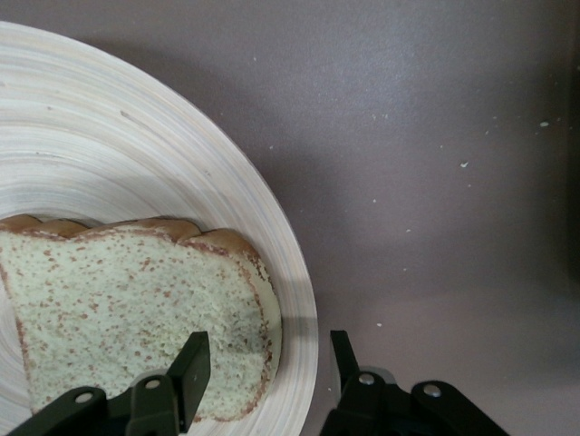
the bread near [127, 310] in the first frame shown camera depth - 17.8 cm
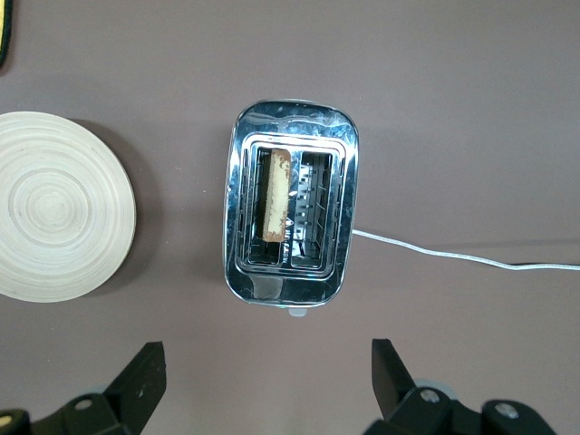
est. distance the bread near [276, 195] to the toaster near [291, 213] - 3.4 cm
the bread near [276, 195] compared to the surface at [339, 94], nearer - the bread near [276, 195]
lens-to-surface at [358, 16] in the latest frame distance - 55.6 cm
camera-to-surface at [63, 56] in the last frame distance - 55.4 cm
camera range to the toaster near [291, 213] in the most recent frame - 42.0 cm
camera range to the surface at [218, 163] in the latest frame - 58.4 cm
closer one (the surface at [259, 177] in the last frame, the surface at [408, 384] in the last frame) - the surface at [408, 384] in the last frame
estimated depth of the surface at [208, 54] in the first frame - 18.5 cm
